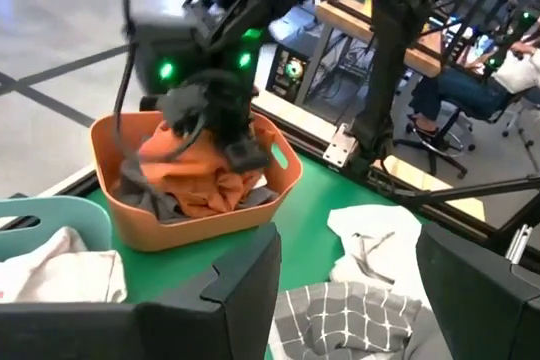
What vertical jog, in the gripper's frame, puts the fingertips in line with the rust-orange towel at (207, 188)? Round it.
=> 10 cm down.
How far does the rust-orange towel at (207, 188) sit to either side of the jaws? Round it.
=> 16 cm to the left.
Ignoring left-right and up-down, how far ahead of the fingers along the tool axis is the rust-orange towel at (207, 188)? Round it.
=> Roughly 32 cm.
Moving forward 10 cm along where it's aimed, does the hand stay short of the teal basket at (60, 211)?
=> Yes.
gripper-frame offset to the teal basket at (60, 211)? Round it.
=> 29 cm to the left, 9 cm down and 22 cm forward.
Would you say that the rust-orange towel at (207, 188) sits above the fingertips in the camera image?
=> Yes.
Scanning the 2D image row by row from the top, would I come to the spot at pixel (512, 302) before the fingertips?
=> No.
